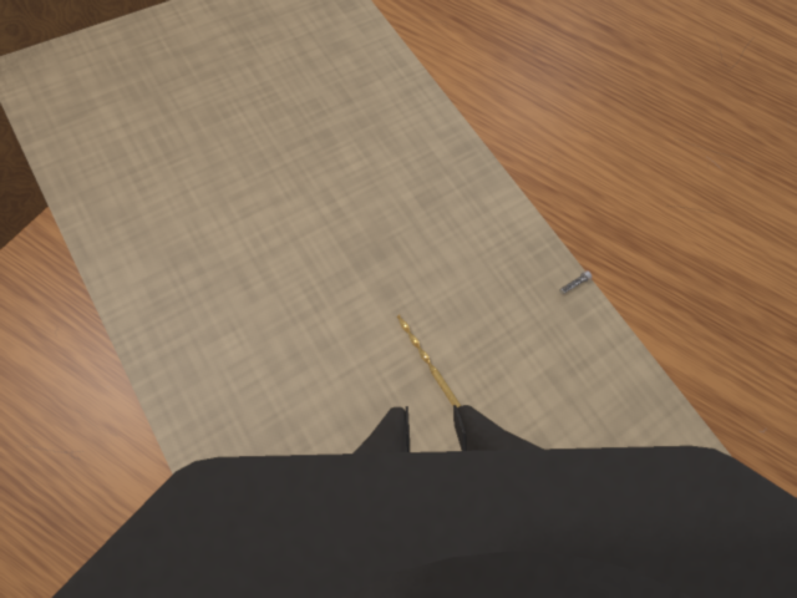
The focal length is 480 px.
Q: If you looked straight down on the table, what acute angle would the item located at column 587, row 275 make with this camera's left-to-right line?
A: 32 deg.
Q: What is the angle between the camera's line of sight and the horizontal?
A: 69 deg.
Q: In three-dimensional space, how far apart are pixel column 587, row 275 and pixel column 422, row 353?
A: 4.3 inches.
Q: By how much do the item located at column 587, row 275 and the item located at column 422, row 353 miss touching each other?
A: 3.5 inches.
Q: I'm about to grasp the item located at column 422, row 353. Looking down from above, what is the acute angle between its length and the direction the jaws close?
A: 59 deg.
